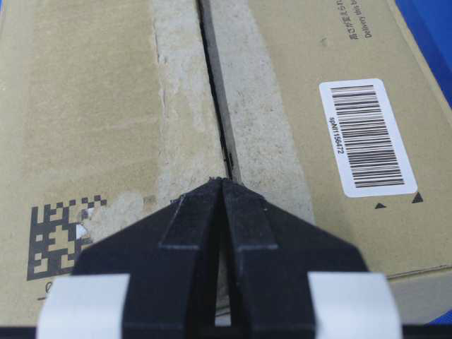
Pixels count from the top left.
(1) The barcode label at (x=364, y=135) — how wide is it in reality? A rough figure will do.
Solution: 3 cm
